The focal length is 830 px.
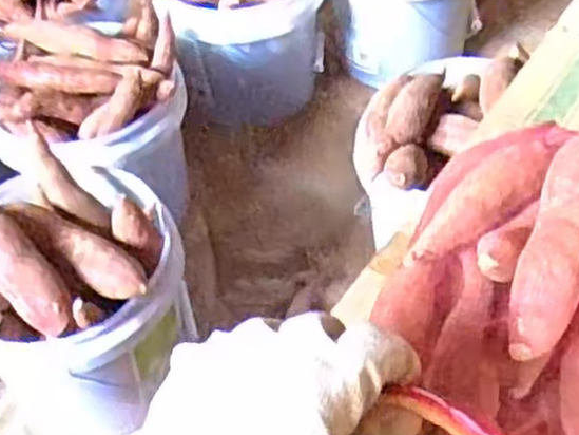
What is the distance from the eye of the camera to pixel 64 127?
0.846 m

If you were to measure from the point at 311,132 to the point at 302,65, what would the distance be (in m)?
0.089

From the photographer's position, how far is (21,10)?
93.4 centimetres

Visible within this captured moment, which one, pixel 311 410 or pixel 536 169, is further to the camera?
pixel 536 169

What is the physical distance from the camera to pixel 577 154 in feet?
1.459

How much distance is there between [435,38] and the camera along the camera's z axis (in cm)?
105.6

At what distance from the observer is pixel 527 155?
461 mm

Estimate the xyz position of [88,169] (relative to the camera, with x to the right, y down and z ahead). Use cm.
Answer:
(-19.2, -4.6, 78.3)

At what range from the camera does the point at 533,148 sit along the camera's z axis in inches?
18.27

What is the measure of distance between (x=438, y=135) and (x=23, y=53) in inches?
18.04

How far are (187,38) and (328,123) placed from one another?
9.08 inches

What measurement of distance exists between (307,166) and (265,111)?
0.112 metres

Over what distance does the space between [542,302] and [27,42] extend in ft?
2.279

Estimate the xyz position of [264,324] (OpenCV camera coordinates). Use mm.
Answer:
(-10, 41, 320)

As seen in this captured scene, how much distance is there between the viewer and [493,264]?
1.298ft

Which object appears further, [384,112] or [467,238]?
[384,112]

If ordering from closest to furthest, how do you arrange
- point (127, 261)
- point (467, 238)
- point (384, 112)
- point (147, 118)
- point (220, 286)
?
point (467, 238) → point (127, 261) → point (384, 112) → point (147, 118) → point (220, 286)

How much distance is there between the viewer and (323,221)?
3.230 feet

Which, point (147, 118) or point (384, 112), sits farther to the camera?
point (147, 118)

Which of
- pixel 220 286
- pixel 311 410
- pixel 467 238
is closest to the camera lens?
pixel 311 410

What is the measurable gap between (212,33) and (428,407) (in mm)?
739

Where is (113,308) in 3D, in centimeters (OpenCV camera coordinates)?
(-14.4, 7.4, 67.5)

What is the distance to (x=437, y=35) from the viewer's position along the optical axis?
105.6 cm
